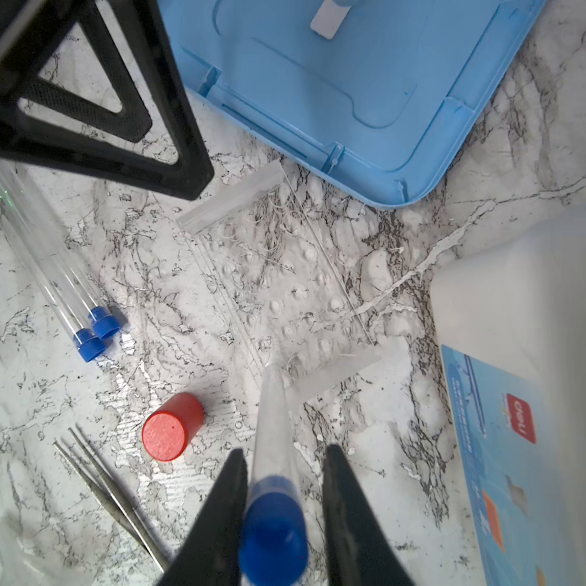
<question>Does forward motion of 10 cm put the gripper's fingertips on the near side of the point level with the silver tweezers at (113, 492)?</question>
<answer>Nope.</answer>
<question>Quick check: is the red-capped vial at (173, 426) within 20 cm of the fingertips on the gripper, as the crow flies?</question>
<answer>Yep.</answer>
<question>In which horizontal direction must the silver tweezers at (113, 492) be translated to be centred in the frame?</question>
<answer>right</answer>
